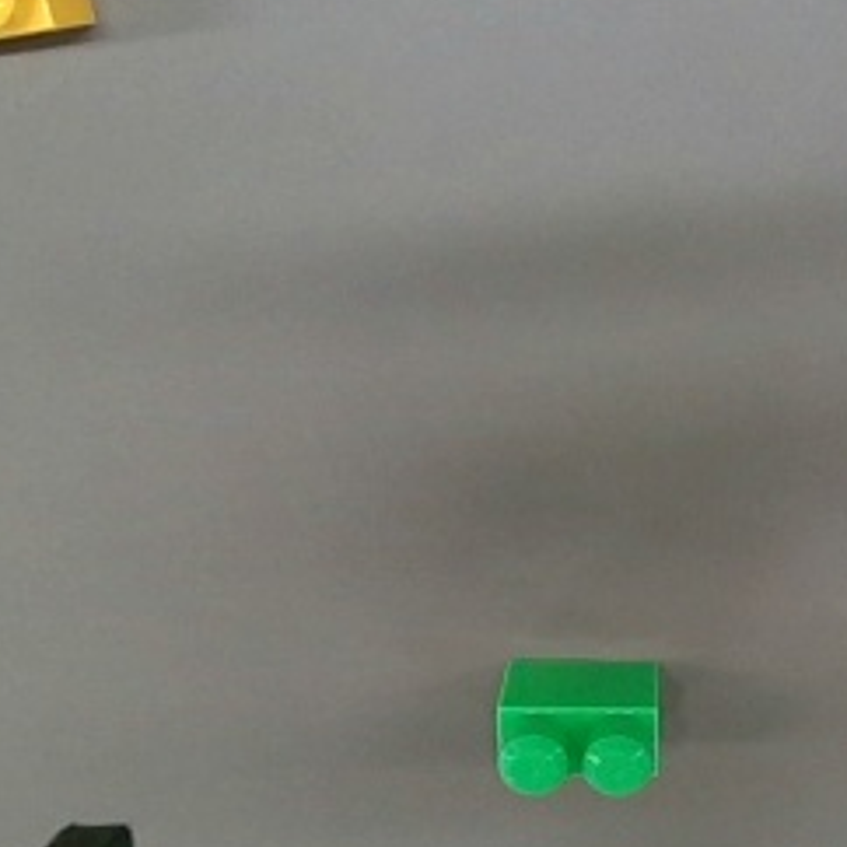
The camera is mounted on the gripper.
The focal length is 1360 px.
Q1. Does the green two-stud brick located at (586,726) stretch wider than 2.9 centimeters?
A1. yes

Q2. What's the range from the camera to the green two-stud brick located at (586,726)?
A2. The depth is 51.5 centimeters.

